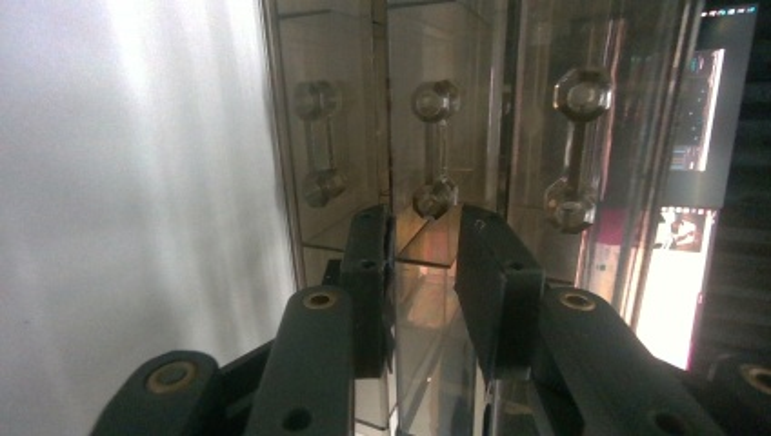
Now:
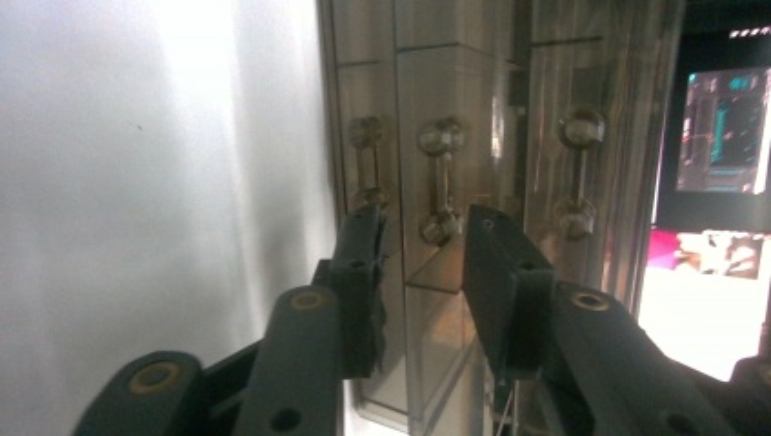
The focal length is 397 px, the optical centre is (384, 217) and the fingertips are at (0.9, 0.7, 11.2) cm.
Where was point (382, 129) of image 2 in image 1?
[337, 97]
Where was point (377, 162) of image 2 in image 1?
[330, 138]
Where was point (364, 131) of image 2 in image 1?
[313, 99]
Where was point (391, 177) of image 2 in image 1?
[351, 155]
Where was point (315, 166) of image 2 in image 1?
[259, 141]
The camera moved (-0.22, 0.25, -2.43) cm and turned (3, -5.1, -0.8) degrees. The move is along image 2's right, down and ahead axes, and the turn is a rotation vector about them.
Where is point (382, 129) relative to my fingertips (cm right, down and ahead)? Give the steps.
In image 1: (337, 97)
Lens distortion: small
Without the rotation = (337, 97) rotated by (-3, 5.1, 0.8) degrees = (374, 120)
Shift in y = 120 − 129 = -9 px, too small to triangulate
Depth by eye ≈ 13.9 cm
Right of the camera = (x − centre x) × depth ÷ focal length = (382 − 384) × 13.9 ÷ 397 = -0.1 cm
Down from the camera = (y − centre y) × depth ÷ focal length = (129 − 217) × 13.9 ÷ 397 = -3.1 cm
Offset = (right, down, depth) − fingertips = (-0.1, -3.1, 13.9) − (0.9, 0.7, 11.2) = (-1.0, -3.8, 2.7) cm
Between the fingers? no
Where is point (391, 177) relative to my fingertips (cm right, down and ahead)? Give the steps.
In image 1: (351, 155)
Lens distortion: small
Without the rotation = (351, 155) rotated by (-3, 5.1, 0.8) degrees = (387, 176)
Shift in x = 387 − 391 = -4 px, too small to triangulate
Depth by eye ≈ 13.5 cm
Right of the camera = (x − centre x) × depth ÷ focal length = (391 − 384) × 13.5 ÷ 397 = 0.2 cm
Down from the camera = (y − centre y) × depth ÷ focal length = (177 − 217) × 13.5 ÷ 397 = -1.4 cm
Offset = (right, down, depth) − fingertips = (0.2, -1.4, 13.5) − (0.9, 0.7, 11.2) = (-0.7, -2.1, 2.3) cm
Between the fingers? no
